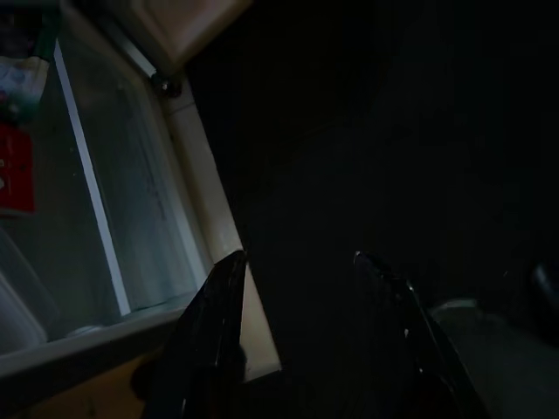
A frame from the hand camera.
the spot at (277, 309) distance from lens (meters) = 0.667
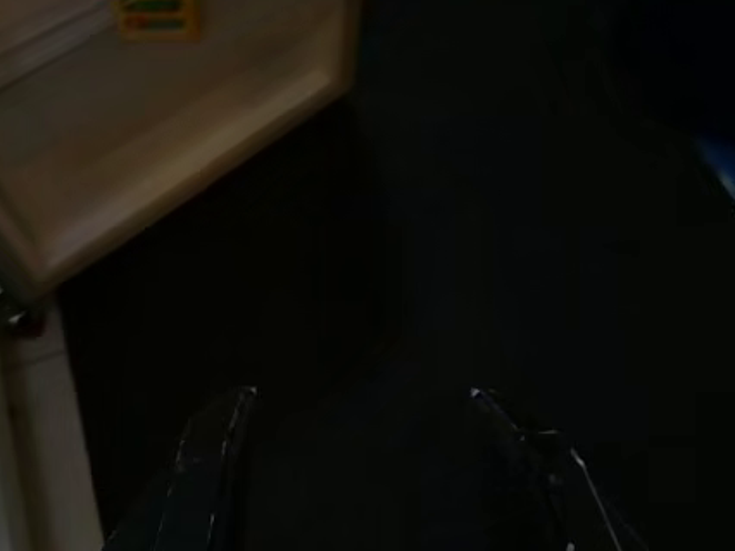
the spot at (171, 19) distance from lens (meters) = 0.560
